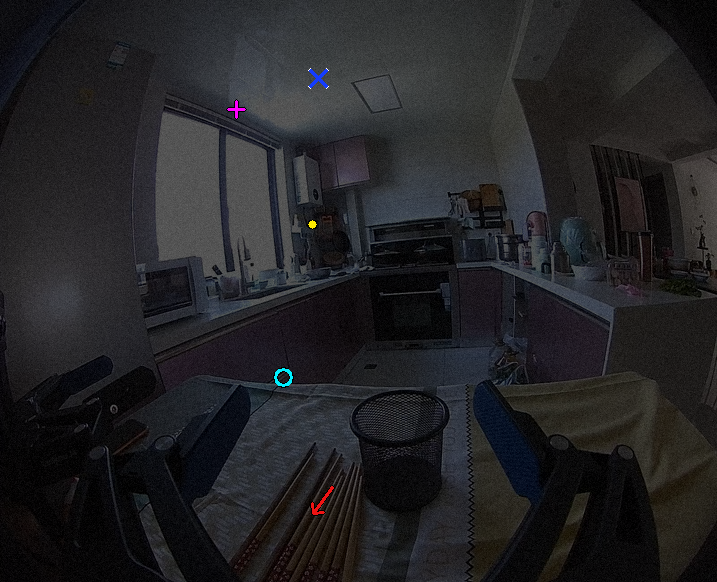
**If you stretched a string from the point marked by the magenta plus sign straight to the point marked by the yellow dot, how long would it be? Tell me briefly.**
Somewhere around 147.6 cm.

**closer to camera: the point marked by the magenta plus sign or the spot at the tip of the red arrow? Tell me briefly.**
The spot at the tip of the red arrow.

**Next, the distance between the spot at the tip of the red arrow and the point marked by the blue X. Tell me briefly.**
It comes to 221.6 cm.

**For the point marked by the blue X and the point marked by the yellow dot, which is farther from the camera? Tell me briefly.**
The point marked by the yellow dot is deeper.

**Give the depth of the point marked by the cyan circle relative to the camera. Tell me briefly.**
Approximately 133.5 cm.

